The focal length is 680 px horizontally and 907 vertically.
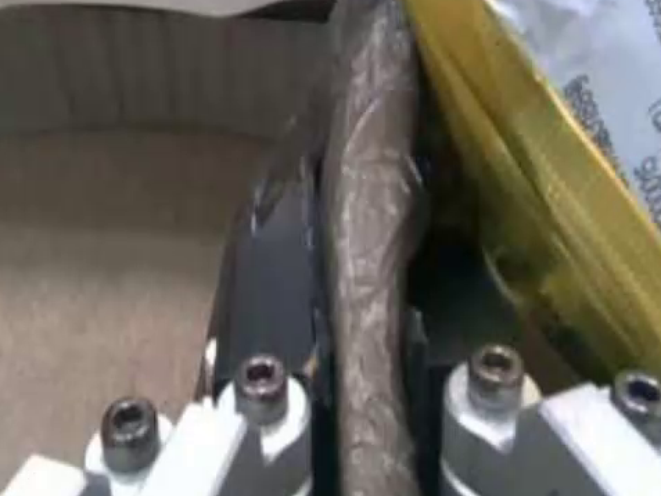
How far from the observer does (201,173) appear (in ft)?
2.46

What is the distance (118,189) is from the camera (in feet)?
2.42

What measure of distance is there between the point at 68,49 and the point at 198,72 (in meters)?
0.14

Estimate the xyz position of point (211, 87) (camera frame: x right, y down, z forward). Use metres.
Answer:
(-0.132, -0.133, 0.740)

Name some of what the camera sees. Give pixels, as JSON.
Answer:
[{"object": "yellow snack wrapper", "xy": [615, 148]}]

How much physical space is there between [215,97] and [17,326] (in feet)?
0.90

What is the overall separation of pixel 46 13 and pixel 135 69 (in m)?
0.10

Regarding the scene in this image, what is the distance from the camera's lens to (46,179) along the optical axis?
2.440 ft

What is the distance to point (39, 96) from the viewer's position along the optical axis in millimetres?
753

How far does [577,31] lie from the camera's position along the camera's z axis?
12.9 cm

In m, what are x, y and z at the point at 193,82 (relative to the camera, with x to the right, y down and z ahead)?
(-0.153, -0.137, 0.740)

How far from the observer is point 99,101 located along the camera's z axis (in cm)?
76.2

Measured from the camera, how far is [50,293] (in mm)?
657

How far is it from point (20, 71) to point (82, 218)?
150mm

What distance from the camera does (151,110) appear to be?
771mm
